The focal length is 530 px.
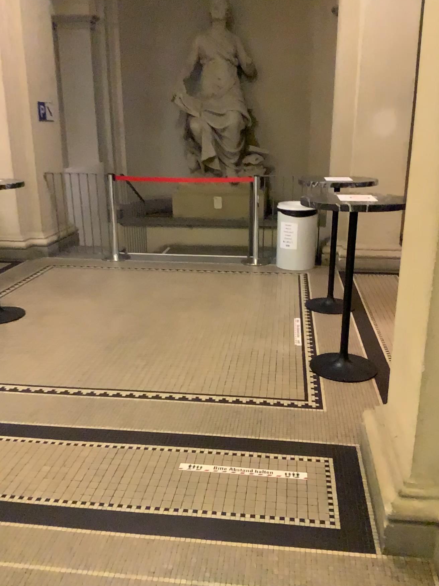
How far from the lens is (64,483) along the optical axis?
239 centimetres

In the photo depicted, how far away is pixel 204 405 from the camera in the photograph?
3.06 m

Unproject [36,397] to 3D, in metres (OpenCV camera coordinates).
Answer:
(-1.07, 0.61, 3.15)

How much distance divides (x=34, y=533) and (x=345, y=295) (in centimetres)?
219

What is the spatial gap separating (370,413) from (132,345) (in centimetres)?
195

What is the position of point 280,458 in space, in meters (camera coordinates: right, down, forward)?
(0.29, 0.79, 2.56)

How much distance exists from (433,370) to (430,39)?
110 centimetres

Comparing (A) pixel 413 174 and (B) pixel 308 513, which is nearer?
(A) pixel 413 174

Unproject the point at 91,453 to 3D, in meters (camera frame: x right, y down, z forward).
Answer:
(-0.62, 0.78, 2.61)

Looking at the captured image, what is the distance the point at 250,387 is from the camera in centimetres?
325

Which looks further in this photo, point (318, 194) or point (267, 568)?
point (318, 194)

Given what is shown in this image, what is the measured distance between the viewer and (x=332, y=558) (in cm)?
196

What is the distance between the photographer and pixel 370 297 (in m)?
4.95

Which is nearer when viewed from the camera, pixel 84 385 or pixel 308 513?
pixel 308 513

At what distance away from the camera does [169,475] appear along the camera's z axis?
2.43 metres

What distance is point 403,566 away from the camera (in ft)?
6.27

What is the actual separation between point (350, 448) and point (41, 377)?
194 centimetres

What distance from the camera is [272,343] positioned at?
3918 millimetres

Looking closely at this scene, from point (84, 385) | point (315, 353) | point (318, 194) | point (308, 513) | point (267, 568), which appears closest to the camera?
point (267, 568)

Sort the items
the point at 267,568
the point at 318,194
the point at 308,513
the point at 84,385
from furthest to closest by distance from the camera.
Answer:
the point at 318,194 → the point at 84,385 → the point at 308,513 → the point at 267,568

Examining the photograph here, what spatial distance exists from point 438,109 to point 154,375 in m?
2.32

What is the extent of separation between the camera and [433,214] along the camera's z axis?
1.83m

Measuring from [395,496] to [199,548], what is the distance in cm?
75
